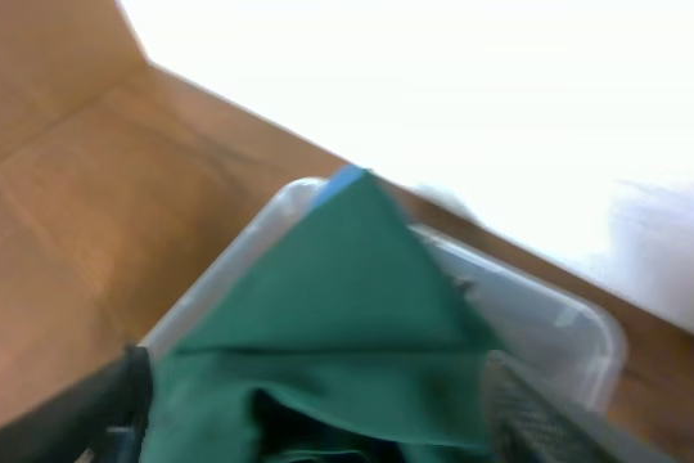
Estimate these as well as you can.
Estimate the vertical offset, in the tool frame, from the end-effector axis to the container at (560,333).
down: 11.2 cm
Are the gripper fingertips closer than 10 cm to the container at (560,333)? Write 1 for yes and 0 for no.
0
